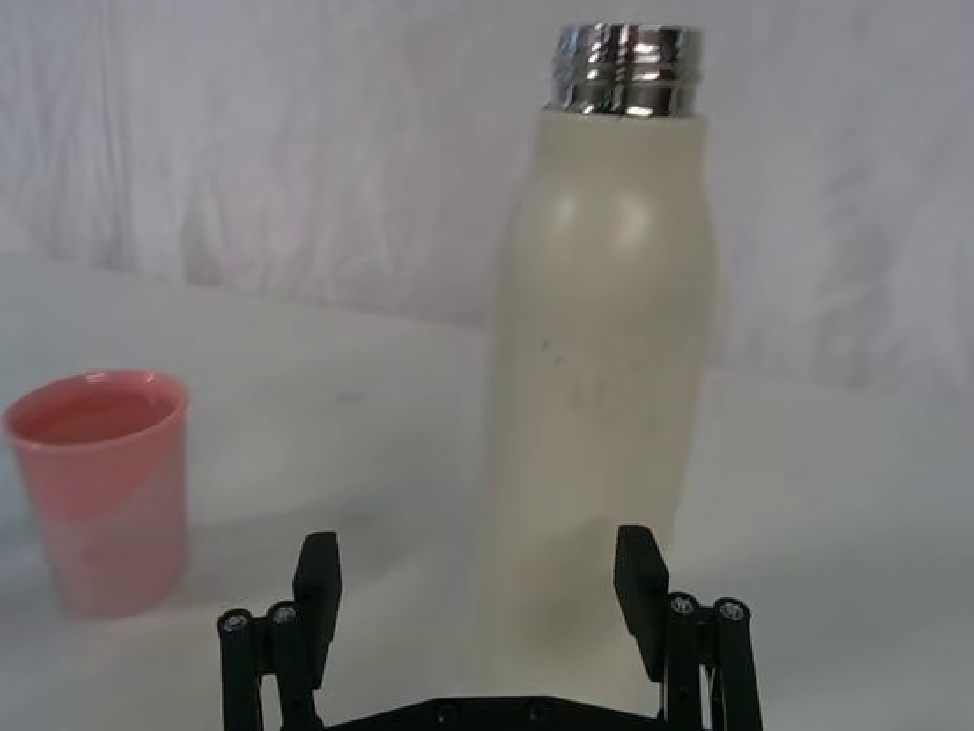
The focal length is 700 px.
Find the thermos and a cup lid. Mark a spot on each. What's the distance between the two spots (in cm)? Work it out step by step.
Thermos: at (603, 369), depth ≈ 18.3 cm
Cup lid: at (101, 487), depth ≈ 25.5 cm
Gap in the image plane ≈ 17.6 cm
Depth gap = 25.5 - 18.3 = 7.2 cm
Straight-line distance = √(gap in the image plane² + depth gap²) = √(17.6² + 7.2²) = 19.0 cm
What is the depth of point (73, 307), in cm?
64.5
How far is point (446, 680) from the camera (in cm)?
25.8
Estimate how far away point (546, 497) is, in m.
0.20
